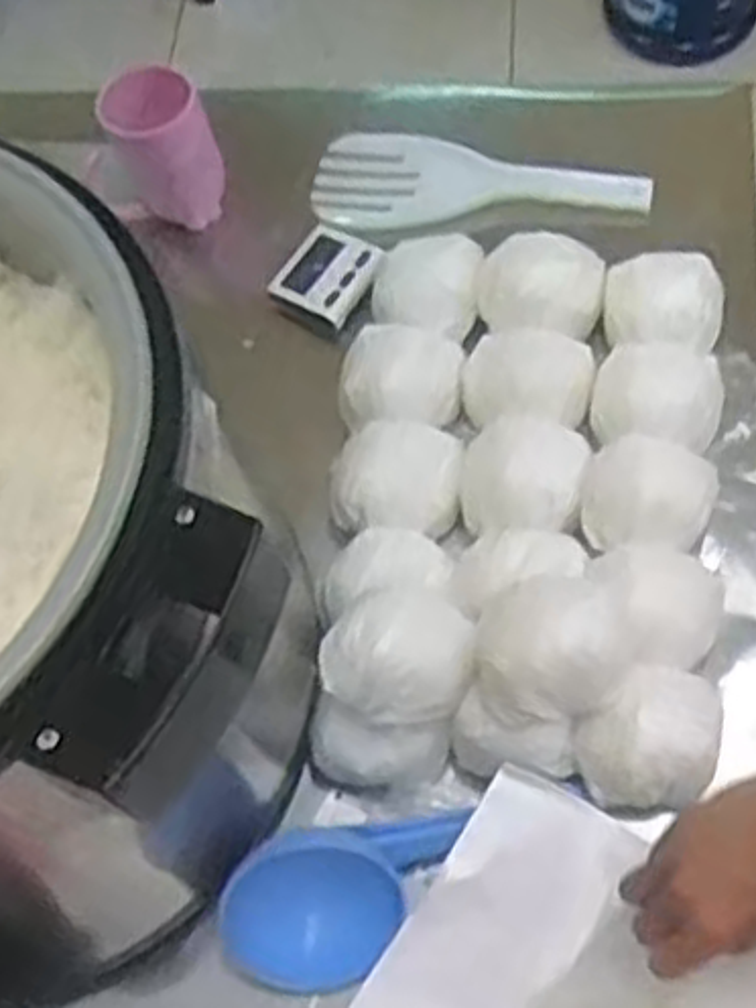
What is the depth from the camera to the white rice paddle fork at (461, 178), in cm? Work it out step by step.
Opposite edges: (312, 182), (653, 182)
Actual size across the view ≈ 26.2 cm
Size in pixels = 653 − 312 = 341 px
Focal length ≈ 1260 px
Distance from the camera = focal length × actual size ÷ size in pixels = 1260 × 26.2 ÷ 341 = 96.8 cm
